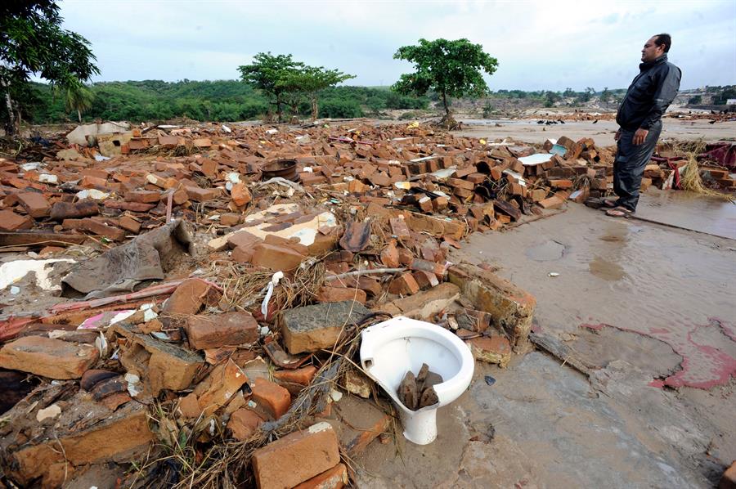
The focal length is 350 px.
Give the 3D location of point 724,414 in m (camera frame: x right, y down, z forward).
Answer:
(2.12, 1.01, 2.11)

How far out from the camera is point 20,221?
3.42 m

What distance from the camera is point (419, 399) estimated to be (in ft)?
6.39

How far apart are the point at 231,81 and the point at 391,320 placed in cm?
7233

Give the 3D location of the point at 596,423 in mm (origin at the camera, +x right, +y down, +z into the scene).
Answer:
(1334, 1043, 2068)

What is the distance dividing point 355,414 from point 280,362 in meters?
0.55

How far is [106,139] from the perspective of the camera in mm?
7988

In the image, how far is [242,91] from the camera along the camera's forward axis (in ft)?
185

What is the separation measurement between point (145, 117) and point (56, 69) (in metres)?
23.5

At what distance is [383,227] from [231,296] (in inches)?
72.6

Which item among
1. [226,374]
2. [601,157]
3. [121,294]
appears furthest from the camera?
[601,157]

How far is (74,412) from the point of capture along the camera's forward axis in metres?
1.75

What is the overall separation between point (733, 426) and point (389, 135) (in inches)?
463

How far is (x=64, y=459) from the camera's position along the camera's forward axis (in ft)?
5.41

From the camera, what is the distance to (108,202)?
161 inches

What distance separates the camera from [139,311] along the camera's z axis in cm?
237

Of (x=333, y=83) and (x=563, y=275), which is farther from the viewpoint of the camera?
(x=333, y=83)

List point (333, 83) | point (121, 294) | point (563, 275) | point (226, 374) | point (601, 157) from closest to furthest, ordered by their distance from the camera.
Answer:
point (226, 374) → point (121, 294) → point (563, 275) → point (601, 157) → point (333, 83)

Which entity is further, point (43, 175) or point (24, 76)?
point (24, 76)

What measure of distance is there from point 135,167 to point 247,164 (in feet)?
6.42

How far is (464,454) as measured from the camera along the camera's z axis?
1.91 m

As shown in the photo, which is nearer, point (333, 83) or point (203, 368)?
point (203, 368)

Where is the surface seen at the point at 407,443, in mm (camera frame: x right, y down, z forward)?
(221, 1109, 1973)
